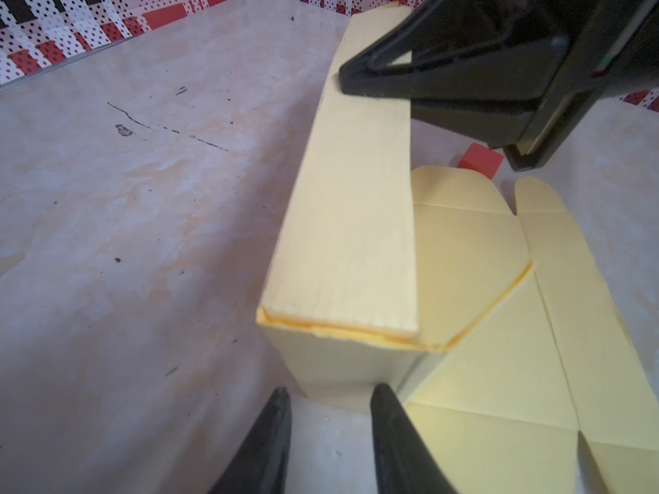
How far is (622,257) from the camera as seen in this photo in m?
0.210

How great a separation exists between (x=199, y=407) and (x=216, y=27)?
0.453m

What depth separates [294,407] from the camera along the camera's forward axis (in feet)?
0.477

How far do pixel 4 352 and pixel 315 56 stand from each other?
385mm

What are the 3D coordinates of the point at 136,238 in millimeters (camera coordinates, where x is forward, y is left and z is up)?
(194, 135, 5)

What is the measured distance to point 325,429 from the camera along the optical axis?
0.462 feet

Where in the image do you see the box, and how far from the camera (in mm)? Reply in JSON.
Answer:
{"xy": [349, 213], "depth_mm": 87}

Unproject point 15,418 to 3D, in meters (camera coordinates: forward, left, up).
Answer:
(0.136, 0.152, -0.077)

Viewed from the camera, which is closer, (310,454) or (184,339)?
(310,454)

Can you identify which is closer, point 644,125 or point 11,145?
point 11,145

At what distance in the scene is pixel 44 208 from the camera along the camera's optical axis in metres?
0.205

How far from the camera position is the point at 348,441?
13.9 centimetres

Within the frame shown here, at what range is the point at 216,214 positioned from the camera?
0.691 ft

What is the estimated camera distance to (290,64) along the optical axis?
1.128 ft

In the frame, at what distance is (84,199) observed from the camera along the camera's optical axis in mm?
211

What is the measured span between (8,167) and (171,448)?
0.828 feet

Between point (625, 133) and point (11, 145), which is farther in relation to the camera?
point (625, 133)

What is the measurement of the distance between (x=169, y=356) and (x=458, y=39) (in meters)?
0.212
